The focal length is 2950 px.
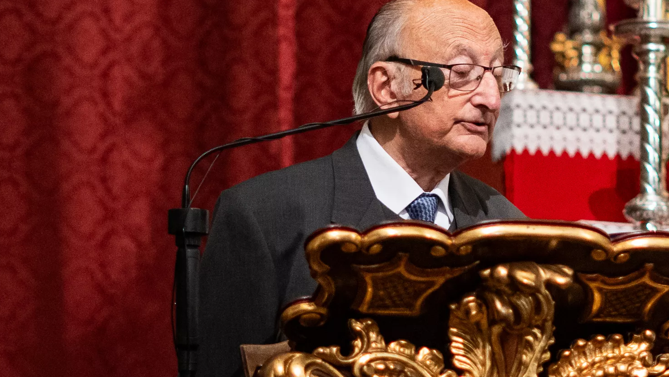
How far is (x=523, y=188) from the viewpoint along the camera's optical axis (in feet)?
18.5

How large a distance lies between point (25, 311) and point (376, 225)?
3283 millimetres

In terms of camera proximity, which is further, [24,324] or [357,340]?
[24,324]

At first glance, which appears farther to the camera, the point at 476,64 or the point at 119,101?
the point at 119,101

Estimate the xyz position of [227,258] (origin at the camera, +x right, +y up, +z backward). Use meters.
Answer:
(-0.14, -0.09, -3.99)

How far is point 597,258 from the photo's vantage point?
277cm

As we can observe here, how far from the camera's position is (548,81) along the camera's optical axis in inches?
281

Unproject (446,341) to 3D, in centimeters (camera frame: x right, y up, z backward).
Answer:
(11, -15, -292)

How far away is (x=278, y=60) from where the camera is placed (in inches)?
242

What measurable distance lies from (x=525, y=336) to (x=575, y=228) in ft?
0.68

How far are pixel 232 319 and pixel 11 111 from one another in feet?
6.83

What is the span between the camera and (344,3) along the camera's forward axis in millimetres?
6443

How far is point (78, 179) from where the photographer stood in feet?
19.5

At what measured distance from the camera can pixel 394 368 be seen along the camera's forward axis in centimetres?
284

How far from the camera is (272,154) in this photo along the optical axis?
6.12 meters

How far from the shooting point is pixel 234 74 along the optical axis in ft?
20.1

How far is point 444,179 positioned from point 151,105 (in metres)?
1.73

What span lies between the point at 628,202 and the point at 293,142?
3.22 feet

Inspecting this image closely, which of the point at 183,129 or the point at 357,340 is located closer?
the point at 357,340

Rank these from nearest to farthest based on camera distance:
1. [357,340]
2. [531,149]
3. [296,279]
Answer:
[357,340]
[296,279]
[531,149]

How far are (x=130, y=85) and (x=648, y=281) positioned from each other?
329 cm

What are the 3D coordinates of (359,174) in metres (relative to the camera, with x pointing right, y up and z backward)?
(0.03, 0.02, -4.18)

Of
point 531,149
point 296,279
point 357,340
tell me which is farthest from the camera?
point 531,149
